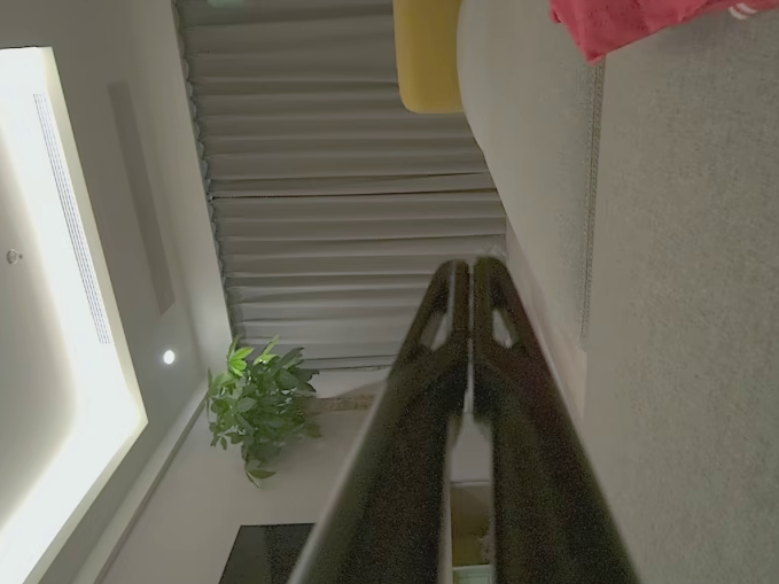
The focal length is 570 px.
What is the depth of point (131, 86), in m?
3.395
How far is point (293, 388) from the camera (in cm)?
350.1
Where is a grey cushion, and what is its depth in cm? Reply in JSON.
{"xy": [543, 70], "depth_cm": 65.9}
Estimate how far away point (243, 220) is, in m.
3.890
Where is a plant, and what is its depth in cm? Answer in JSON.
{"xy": [258, 397], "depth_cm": 338.3}
